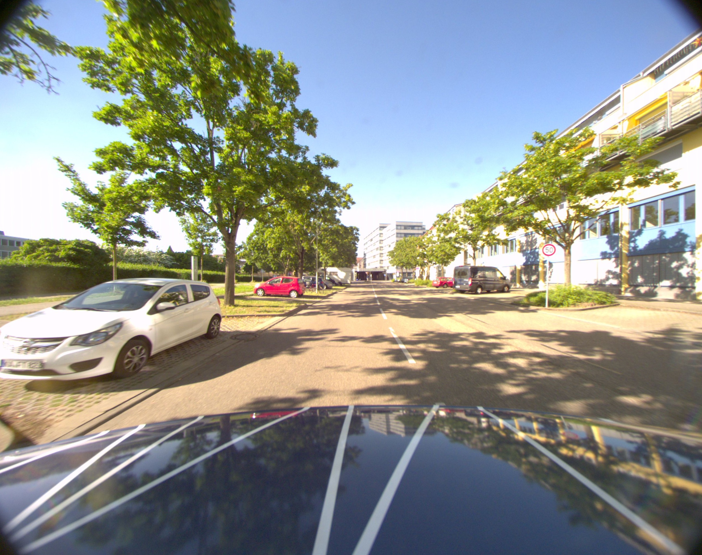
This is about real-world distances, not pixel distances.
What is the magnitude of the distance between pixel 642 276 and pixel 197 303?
2427 cm

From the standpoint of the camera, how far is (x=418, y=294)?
22534 millimetres

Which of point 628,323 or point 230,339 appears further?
point 628,323

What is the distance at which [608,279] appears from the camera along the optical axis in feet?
59.6

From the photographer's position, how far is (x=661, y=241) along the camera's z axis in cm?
1484

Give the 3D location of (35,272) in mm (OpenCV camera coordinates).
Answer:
(-16263, -238, 12984)

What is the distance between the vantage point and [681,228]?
13849mm

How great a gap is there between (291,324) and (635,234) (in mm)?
22428

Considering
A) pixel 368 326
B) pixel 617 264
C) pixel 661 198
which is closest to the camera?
pixel 368 326

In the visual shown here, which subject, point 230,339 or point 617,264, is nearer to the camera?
point 230,339

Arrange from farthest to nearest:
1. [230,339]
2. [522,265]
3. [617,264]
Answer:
[522,265] > [617,264] > [230,339]

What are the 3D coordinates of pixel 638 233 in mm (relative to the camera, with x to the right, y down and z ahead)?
(18596, -2833, 16124)

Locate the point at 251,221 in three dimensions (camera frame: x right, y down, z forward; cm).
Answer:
(-581, -327, 1465)

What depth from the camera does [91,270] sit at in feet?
52.1

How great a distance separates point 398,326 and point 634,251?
1919 centimetres

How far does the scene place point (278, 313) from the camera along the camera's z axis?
10.8 meters

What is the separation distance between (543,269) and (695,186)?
40.4 ft

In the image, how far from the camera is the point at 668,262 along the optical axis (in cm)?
1437

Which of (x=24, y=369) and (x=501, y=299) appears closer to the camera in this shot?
(x=24, y=369)

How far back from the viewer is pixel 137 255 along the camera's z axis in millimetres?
48715

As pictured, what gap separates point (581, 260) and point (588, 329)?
1735 centimetres

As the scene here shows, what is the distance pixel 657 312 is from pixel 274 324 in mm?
15745

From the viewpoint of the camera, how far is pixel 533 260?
26475 millimetres
